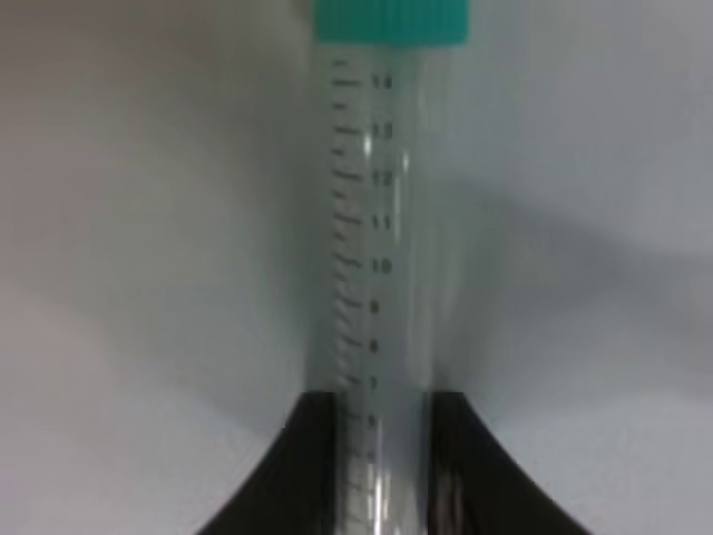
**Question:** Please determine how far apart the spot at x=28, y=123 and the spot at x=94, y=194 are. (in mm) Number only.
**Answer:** 15

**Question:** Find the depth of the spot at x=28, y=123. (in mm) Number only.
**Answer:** 113

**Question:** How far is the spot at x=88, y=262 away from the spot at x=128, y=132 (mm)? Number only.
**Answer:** 24

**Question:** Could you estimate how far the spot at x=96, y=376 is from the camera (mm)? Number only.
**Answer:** 125

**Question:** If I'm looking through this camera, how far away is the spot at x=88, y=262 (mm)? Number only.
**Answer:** 119

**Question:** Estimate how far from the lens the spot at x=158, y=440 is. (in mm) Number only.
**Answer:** 128

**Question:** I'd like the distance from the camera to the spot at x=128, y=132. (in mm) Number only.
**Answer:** 113

